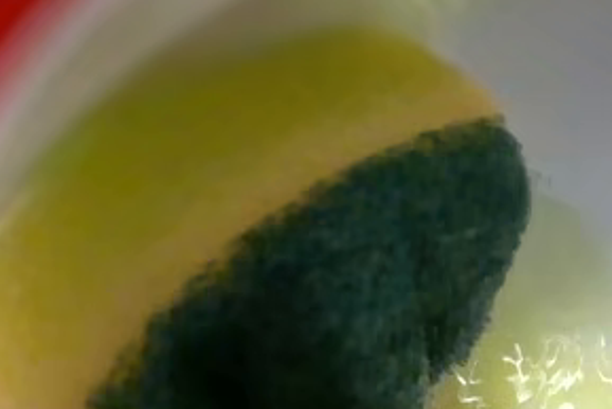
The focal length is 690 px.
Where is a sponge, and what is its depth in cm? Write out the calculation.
Location: (219, 295)
Edge pixels: (40, 160), (436, 382)
Size in pixels = √((436 − 40)² + (382 − 160)²) = 454 px
Physical size ≈ 5.8 cm
Distance = focal length × physical size / size in pixels = 690 × 5.8 / 454 = 8.8 cm
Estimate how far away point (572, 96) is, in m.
0.09
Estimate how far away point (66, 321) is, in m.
0.09
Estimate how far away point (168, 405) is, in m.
0.09
